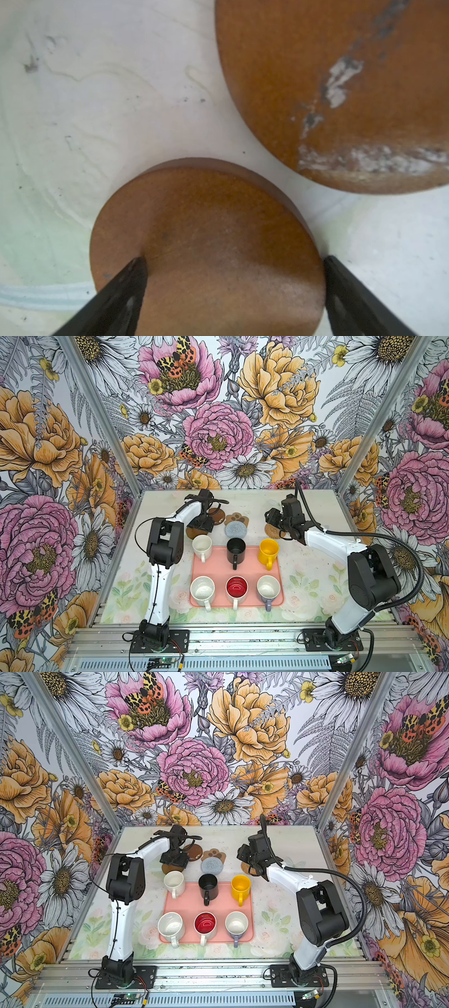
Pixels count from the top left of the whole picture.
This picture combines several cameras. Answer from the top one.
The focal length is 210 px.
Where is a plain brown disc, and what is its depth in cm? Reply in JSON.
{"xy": [208, 245], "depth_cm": 8.8}
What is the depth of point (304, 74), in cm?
6.7
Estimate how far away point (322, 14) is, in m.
0.062
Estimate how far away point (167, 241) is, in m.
0.090
